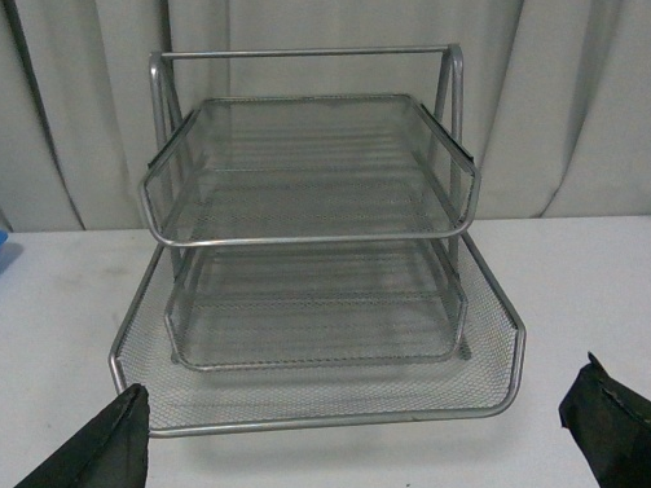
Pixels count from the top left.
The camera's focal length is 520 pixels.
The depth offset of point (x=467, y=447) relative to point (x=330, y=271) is -22.7 centimetres.
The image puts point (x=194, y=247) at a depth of 38.2 centimetres.
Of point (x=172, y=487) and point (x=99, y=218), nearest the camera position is point (x=172, y=487).
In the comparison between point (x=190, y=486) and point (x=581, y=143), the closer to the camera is point (x=190, y=486).
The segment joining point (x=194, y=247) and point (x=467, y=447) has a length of 26.6 centimetres.
